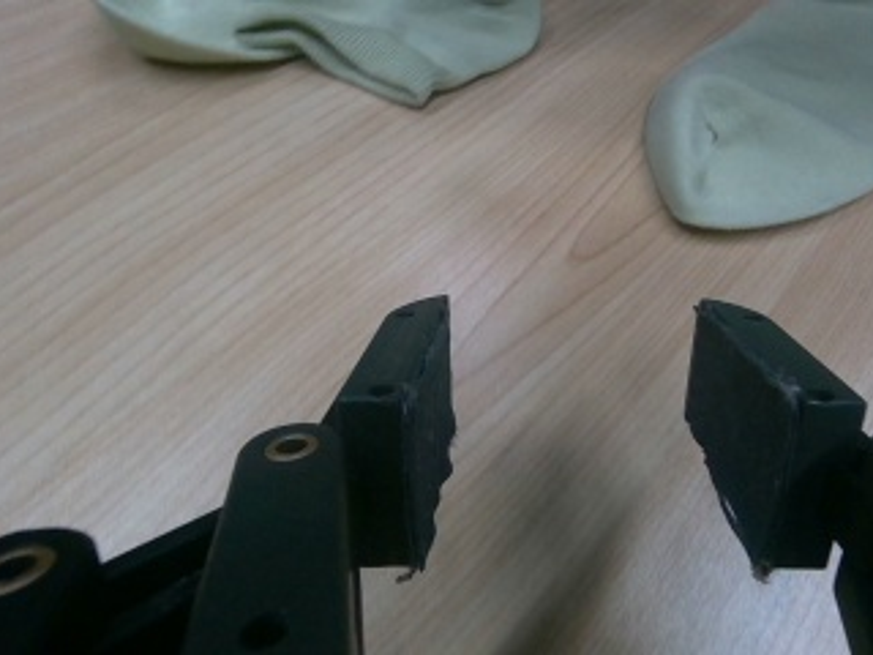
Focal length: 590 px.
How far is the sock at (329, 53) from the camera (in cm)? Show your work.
True span ≈ 12.1 cm
Edge pixels: (140, 53), (525, 53)
Span in pixels = 525 − 140 = 385 px
Depth = focal length × true span ÷ span in pixels = 590 × 12.1 ÷ 385 = 18.5 cm
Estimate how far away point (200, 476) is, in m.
0.119
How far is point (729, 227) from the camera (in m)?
0.161
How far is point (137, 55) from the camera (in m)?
0.192
